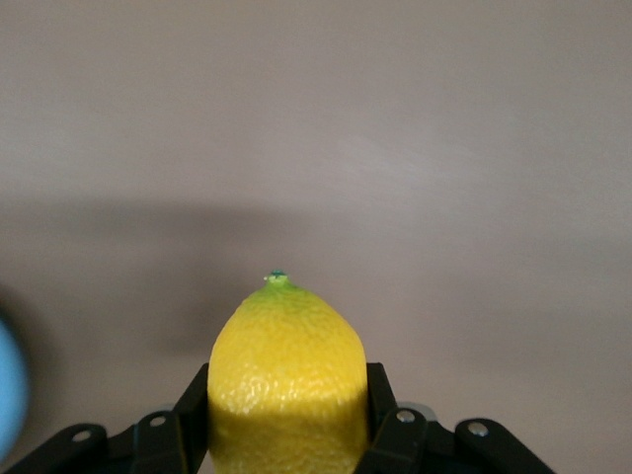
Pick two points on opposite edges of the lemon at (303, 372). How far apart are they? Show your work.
True span ≈ 5.7 cm
Edge pixels: (208, 372), (365, 372)
Span in pixels = 365 - 208 = 157 px
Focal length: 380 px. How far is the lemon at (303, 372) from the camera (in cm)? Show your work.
Distance from the camera = focal length × true span / span in pixels = 380 × 5.7 / 157 = 13.8 cm
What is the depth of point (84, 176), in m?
0.31
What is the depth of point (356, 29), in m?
0.30
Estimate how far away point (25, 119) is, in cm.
30.1
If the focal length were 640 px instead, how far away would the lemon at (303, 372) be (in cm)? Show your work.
Distance from the camera = focal length × true span / span in pixels = 640 × 5.7 / 157 = 23.2 cm
